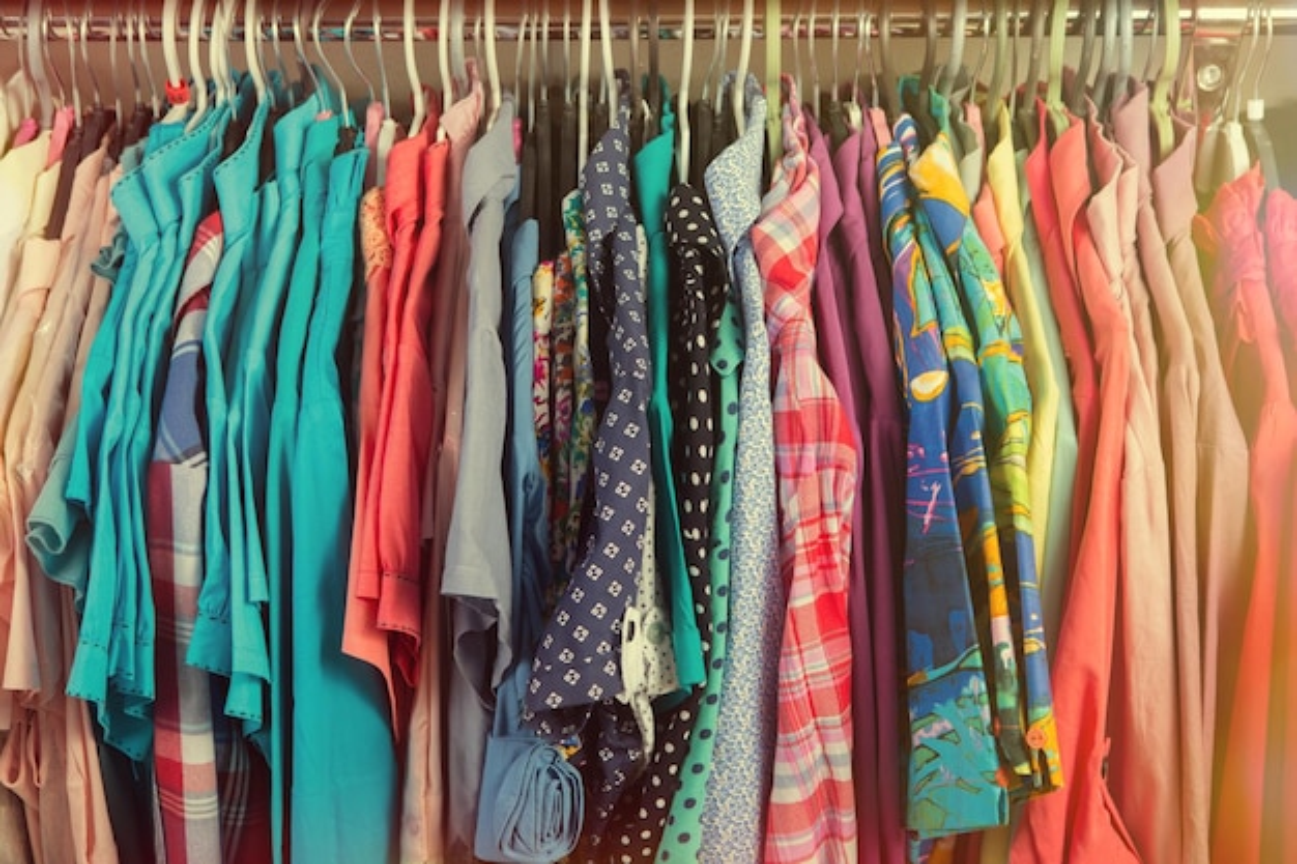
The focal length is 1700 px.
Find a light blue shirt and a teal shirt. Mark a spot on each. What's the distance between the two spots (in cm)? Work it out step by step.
Light blue shirt: pixel (751, 525), depth ≈ 140.3 cm
Teal shirt: pixel (282, 458), depth ≈ 142.1 cm
Difference in the image plane ≈ 39.3 cm
Depth difference = 142.1 − 140.3 = 1.8 cm
Distance = √(difference in the image plane² + depth difference²) = √(39.3² + 1.8²) = 39.3 cm
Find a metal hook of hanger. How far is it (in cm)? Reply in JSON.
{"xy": [50, 59], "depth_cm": 168.4}
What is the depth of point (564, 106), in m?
1.597
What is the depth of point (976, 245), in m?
1.473
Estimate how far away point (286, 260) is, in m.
1.487
